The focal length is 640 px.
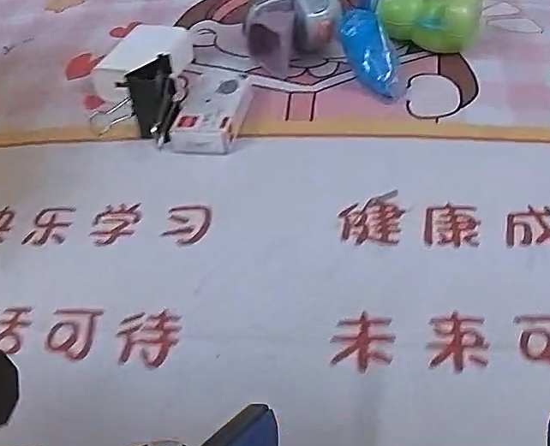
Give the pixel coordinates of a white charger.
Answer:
(140,57)

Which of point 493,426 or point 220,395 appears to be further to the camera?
point 220,395

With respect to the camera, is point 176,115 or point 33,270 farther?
point 176,115

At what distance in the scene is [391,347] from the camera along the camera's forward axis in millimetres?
245

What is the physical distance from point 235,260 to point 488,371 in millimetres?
120

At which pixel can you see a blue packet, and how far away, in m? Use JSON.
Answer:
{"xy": [372, 53], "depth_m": 0.348}

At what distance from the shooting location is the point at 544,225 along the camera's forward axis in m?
0.280

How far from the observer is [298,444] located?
222 mm

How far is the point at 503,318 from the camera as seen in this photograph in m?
0.247

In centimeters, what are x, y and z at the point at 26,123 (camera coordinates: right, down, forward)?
(-16.1, -6.4, 38.7)

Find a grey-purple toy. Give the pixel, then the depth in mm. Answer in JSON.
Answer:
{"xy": [300, 25], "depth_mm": 377}

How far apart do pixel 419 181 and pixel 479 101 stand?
8.1 cm

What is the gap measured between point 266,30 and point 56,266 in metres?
0.179

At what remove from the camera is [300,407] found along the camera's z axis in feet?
0.760

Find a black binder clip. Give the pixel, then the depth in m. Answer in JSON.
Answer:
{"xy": [149, 100], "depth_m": 0.336}

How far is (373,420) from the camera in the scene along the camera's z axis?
22.4 cm

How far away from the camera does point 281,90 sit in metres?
0.376

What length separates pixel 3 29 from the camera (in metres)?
0.497

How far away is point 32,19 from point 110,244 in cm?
29.9

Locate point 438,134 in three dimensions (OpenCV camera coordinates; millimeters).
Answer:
(86, -48, 334)

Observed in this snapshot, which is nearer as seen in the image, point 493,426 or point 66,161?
point 493,426

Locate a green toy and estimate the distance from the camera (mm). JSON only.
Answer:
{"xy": [433, 14], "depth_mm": 368}
